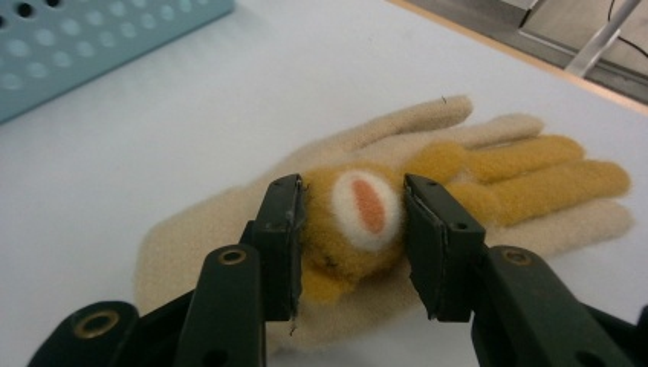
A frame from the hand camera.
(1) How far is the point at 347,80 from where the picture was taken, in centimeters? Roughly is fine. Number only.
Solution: 23
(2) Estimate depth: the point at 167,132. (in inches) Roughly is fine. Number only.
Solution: 8
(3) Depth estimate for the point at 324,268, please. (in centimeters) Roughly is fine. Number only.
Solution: 9
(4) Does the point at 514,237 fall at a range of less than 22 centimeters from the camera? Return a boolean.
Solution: True
